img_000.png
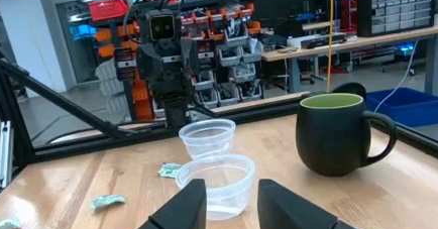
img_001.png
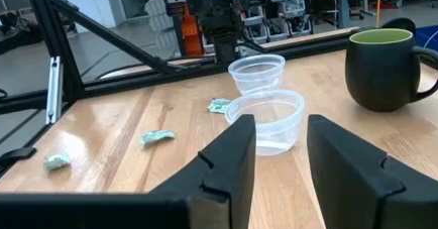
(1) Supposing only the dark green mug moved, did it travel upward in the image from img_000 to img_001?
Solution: yes
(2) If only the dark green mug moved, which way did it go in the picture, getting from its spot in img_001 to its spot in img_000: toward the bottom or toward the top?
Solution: toward the bottom
